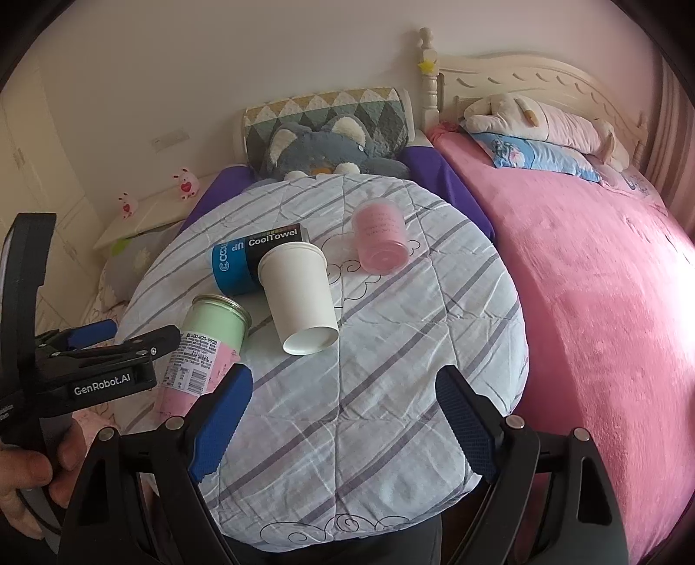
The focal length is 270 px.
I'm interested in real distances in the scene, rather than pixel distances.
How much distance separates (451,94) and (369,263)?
115.5 centimetres

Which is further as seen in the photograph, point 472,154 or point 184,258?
point 472,154

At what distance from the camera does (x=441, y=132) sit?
978 millimetres

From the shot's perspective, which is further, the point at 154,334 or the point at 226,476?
the point at 226,476

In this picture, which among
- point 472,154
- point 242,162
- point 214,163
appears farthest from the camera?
point 214,163

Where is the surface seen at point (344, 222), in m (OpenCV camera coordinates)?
(0.003, -0.110, 0.379)

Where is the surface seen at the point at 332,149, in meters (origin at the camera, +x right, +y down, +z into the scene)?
(-0.037, -0.527, 0.846)

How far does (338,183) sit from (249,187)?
1.908 feet

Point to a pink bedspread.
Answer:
(586, 283)

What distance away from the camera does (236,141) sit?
36.98 inches

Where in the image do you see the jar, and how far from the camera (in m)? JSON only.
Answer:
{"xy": [205, 347], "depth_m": 0.203}

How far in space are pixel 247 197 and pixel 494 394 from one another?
0.508 metres

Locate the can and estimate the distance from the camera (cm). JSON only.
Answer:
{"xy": [248, 261], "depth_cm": 27.6}

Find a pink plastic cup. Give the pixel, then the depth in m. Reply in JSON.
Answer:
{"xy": [382, 239], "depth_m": 0.270}

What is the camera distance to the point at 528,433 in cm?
6.1

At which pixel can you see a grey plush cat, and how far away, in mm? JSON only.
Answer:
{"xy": [316, 151], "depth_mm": 849}

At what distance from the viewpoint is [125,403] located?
0.230m

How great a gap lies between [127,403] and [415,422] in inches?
12.79

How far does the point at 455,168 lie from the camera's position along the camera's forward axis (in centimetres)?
80.2

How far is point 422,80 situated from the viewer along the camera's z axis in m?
0.857

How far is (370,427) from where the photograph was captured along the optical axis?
0.202m

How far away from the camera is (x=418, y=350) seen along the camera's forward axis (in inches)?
9.47
